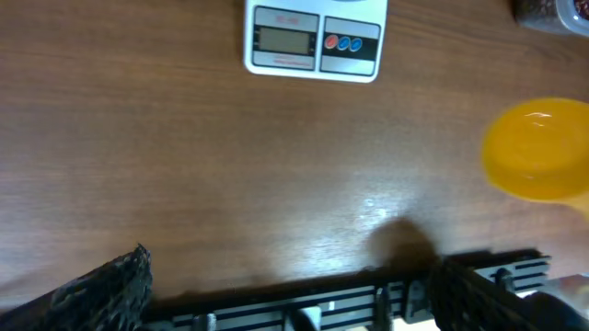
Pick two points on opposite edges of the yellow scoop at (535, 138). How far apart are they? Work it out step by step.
Physical size ≈ 6.6 cm
Endpoints: (535, 99), (535, 200)
Size in the image = 200 - 99 = 101 px
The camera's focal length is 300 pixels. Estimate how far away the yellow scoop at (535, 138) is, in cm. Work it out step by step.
Distance = focal length · physical size / size in the image = 300 · 6.6 / 101 = 19.6 cm
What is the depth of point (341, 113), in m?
0.36
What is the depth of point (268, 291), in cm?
36.9
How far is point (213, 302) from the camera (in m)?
0.34
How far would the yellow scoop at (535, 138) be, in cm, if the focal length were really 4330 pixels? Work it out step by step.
Distance = focal length · physical size / size in the image = 4330 · 6.6 / 101 = 283.0 cm
